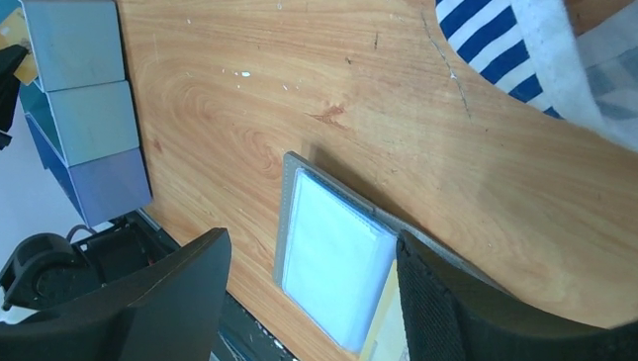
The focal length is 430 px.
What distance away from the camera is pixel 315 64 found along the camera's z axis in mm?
205

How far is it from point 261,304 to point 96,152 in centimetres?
22.5

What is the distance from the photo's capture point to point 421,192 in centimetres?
17.9

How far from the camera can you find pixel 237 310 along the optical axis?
0.39 metres

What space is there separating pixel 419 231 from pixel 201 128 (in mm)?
205

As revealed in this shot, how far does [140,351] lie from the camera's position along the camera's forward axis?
0.259 ft

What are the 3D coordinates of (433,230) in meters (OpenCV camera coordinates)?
(0.049, 0.021, 0.180)

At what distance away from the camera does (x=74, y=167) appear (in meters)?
0.41

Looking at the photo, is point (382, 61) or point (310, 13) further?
point (310, 13)

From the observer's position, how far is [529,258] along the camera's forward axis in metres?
0.15

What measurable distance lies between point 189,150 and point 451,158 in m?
0.25

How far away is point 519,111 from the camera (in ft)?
0.45

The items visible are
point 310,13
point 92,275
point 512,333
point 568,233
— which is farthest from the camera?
point 92,275

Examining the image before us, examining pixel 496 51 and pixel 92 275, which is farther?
pixel 92 275

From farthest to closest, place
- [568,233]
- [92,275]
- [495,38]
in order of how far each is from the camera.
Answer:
1. [92,275]
2. [568,233]
3. [495,38]

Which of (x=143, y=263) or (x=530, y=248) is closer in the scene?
(x=530, y=248)

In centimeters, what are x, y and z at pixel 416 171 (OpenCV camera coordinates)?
(4.1, -0.4, 17.7)

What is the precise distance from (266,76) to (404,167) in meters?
0.10

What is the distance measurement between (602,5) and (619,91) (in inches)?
1.14

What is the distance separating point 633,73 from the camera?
9.6 centimetres

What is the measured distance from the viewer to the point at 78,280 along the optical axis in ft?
1.54

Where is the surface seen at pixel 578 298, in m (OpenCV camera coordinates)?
(0.087, 0.040, 0.140)

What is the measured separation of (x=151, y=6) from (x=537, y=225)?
31.2cm
